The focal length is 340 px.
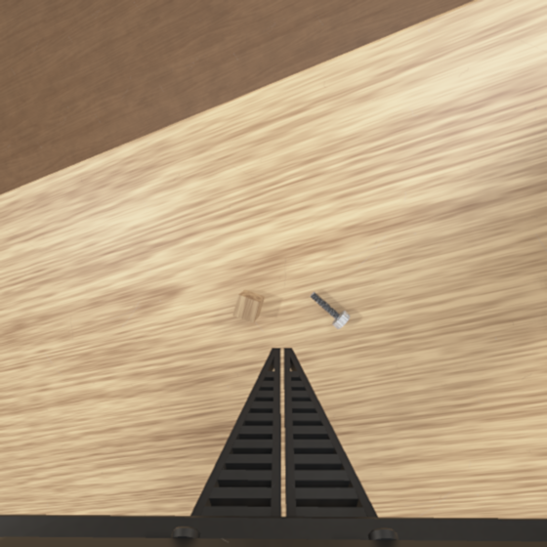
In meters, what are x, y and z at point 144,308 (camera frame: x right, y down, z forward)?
(-0.116, 0.031, 0.305)

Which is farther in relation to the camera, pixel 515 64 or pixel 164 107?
pixel 164 107

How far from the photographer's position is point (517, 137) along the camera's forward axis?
0.222m

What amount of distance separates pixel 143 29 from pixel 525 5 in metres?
1.296

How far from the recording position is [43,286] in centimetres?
32.4

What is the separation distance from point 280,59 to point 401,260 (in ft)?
3.497

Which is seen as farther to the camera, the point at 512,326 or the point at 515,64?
the point at 512,326

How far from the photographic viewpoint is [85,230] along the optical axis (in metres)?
0.303

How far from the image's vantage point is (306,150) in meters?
0.251

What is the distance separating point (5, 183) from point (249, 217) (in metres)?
1.573

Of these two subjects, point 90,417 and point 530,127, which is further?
point 90,417

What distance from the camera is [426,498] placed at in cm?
28.1

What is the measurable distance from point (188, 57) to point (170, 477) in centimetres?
123.7

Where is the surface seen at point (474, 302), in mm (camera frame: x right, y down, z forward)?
(145, 21, 246)

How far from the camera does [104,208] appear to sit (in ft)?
0.969

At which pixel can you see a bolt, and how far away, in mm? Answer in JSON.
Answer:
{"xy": [331, 312], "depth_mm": 260}

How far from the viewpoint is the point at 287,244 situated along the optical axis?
267 mm

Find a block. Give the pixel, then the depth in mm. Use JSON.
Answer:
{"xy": [248, 306], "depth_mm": 264}

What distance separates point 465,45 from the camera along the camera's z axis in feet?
0.719
